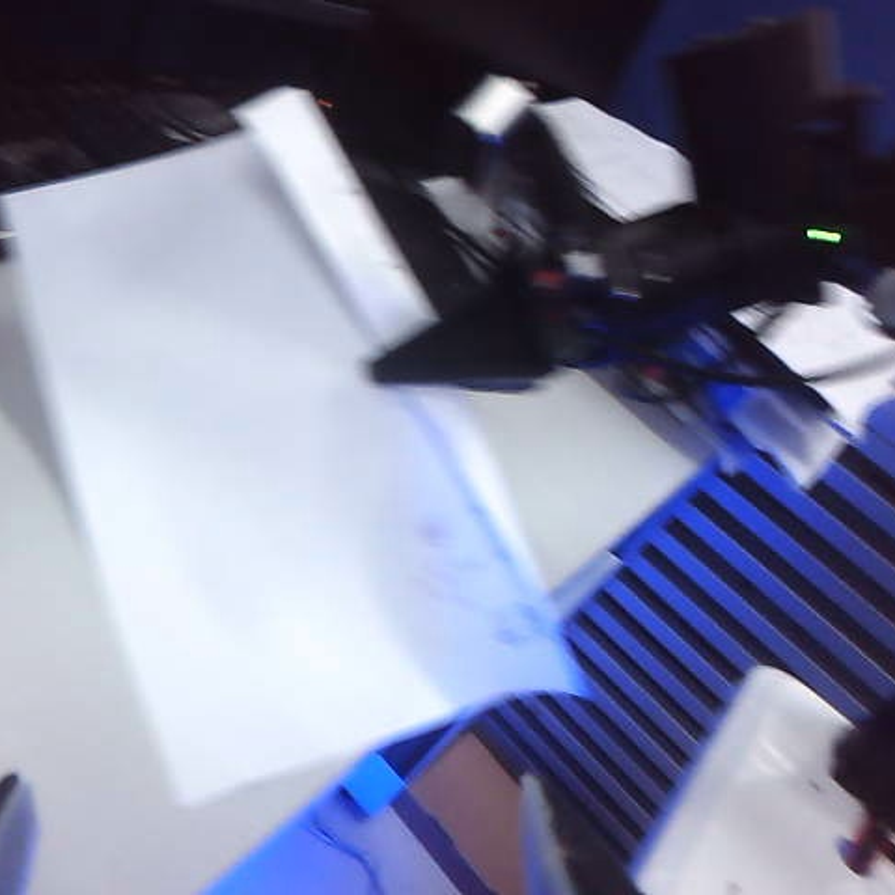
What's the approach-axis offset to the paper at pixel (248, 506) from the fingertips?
For the fingertips to be even with the paper at pixel (248, 506), the arm must advance 0.253 metres.
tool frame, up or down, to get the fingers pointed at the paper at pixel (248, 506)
In the gripper frame, pointing straight at the paper at pixel (248, 506) requires the gripper to move down.
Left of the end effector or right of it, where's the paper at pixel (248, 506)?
Relative to the end effector, the paper at pixel (248, 506) falls on the left.
